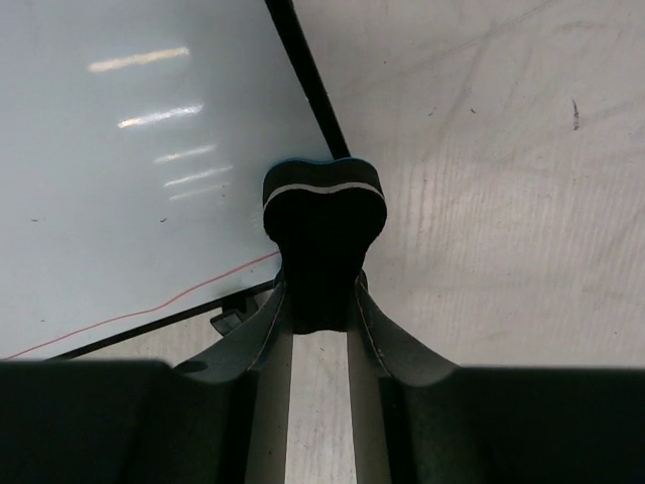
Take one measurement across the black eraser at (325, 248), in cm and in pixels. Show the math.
Real size ≈ 6.5 cm
Endpoints: (322, 161), (329, 329)
Size in the image = √((329 − 322)² + (329 − 161)²) = 168 px
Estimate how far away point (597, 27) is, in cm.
16.9
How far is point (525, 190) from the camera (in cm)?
18.6
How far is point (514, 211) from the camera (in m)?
0.189
